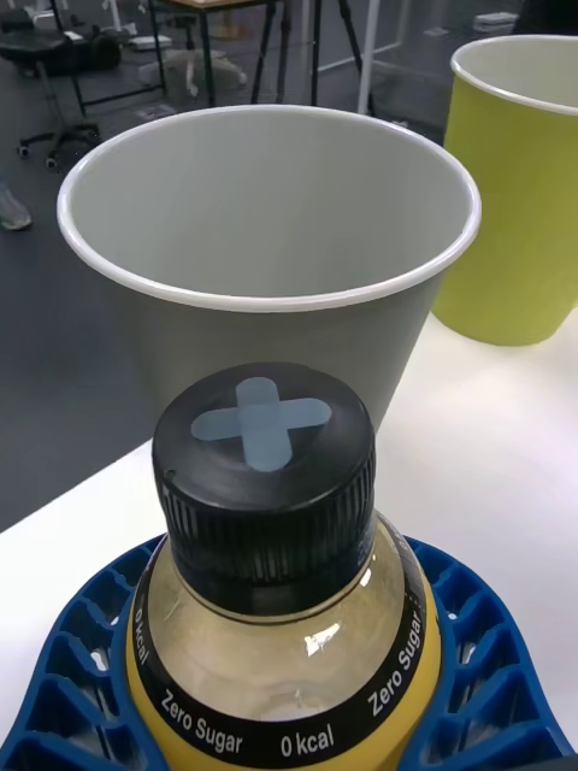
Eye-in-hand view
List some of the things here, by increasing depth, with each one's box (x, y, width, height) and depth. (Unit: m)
green paper cup: [434, 36, 144, 310], 0.336 m
gray paper cup: [58, 106, 422, 322], 0.360 m
black office chair: [0, 30, 100, 139], 2.210 m

